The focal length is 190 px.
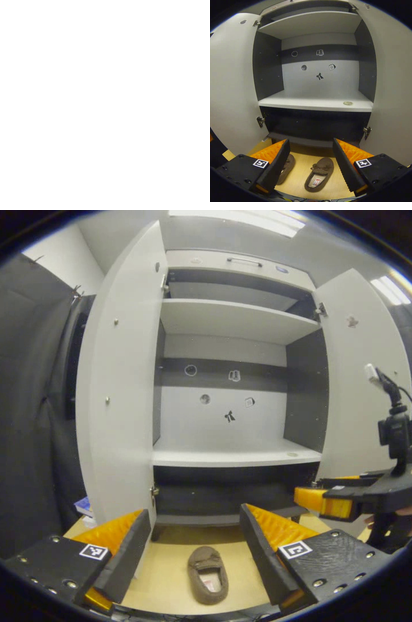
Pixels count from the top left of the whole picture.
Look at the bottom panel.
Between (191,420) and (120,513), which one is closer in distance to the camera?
(120,513)

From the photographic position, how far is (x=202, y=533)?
0.484 m

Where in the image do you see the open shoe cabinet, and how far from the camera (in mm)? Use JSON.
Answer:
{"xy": [234, 456], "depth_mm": 437}

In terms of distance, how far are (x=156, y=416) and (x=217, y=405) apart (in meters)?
0.220

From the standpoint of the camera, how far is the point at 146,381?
0.317m

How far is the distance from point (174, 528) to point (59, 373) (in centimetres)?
106.7

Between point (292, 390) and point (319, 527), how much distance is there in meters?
0.603

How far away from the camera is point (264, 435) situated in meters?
0.682

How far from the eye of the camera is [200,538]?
460mm

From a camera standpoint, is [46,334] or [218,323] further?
[46,334]

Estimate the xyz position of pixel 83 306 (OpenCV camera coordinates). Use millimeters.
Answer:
(-859, -919, 859)

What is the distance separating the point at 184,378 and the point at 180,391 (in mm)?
55

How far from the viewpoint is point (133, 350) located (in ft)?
0.749

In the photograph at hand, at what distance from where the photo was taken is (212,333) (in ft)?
1.989

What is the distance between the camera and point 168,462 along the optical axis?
381 millimetres

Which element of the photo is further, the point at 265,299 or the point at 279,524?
the point at 265,299

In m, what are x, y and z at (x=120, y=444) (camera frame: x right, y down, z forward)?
(-0.102, 0.040, 0.199)
